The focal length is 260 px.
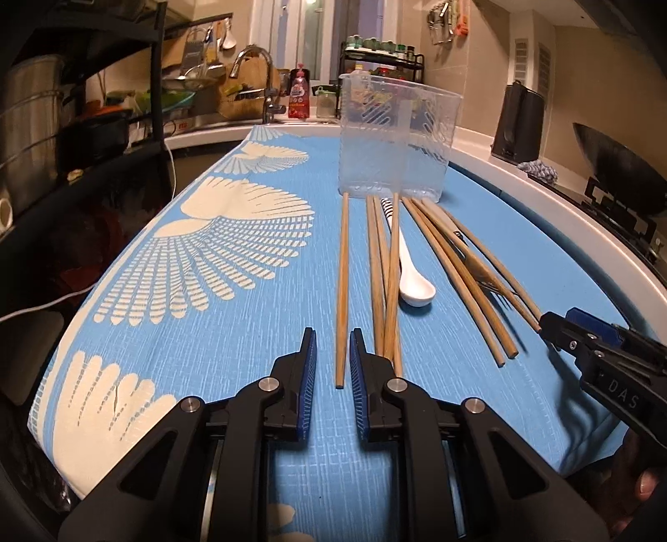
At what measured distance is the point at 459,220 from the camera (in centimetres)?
27.7

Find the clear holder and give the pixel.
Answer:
(396,146)

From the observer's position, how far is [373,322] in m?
0.14

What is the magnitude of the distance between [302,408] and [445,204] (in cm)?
32.5

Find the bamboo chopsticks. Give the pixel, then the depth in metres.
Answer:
(342, 283), 0.169 metres

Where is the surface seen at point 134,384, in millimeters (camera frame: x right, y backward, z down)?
(-100, -90, 56)

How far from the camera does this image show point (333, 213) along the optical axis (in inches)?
10.44

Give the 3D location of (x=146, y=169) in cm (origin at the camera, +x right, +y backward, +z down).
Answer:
(-58.8, -60.0, -32.1)

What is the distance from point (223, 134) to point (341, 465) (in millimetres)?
803

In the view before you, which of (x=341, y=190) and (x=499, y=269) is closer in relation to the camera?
(x=499, y=269)

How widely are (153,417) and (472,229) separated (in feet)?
1.04

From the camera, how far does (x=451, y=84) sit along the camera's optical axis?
2.491 feet

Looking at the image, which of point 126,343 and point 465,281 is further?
point 465,281

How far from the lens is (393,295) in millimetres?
152

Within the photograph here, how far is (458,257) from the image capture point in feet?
0.64

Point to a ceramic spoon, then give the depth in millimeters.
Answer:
(410,275), 171 millimeters

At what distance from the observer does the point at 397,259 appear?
187 mm

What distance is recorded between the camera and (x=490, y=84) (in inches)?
26.02

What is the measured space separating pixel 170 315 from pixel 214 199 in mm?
179

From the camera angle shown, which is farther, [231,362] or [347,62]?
[347,62]
